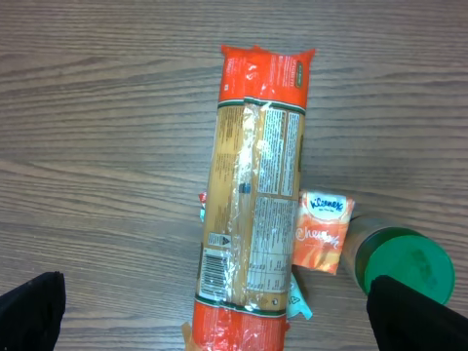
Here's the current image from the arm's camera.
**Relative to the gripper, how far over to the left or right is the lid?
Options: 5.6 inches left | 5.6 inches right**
5.6 inches right

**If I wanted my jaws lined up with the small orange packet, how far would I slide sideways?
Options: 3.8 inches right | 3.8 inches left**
3.8 inches right

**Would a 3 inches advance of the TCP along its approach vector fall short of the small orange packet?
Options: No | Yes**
Yes

